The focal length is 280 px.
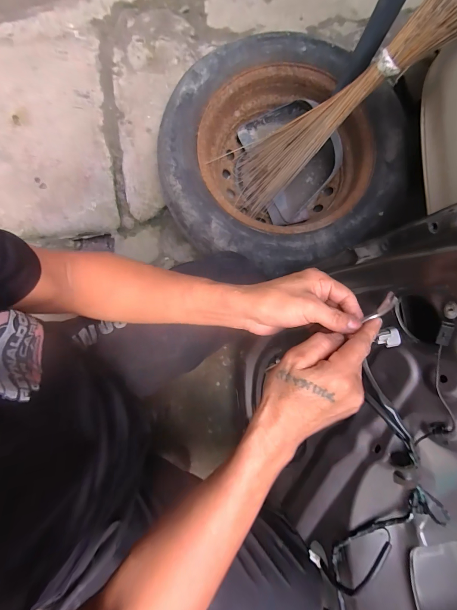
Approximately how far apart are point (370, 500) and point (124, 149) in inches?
37.35

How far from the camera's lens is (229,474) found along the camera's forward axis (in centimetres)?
28.2

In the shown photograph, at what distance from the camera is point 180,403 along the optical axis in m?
0.772

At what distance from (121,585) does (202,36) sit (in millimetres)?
1161

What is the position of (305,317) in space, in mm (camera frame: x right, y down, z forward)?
(82, 11, 288)

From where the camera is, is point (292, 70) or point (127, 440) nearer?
point (127, 440)

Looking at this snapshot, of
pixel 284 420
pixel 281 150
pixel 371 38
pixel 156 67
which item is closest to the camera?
pixel 284 420

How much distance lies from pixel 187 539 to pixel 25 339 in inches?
9.26

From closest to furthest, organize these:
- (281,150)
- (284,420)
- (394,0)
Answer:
(284,420) → (394,0) → (281,150)

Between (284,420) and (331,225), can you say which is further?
(331,225)

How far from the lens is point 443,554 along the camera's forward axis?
0.351m

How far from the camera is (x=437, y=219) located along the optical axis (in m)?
0.274

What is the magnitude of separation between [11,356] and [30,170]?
2.564 feet

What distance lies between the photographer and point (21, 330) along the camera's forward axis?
26.7cm

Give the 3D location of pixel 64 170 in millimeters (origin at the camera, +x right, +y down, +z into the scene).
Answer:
(-457, -385, 786)

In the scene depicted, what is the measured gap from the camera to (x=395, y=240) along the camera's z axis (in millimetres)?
345

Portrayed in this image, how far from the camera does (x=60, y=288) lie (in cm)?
33.7

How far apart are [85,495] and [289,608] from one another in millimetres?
320

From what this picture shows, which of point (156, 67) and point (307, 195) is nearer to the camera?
point (307, 195)

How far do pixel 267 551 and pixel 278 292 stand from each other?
397mm

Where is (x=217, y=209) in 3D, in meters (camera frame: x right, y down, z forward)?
(-0.020, -0.214, 0.599)

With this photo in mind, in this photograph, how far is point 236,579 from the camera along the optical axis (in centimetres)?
41.4

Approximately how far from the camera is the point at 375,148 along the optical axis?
2.007 ft
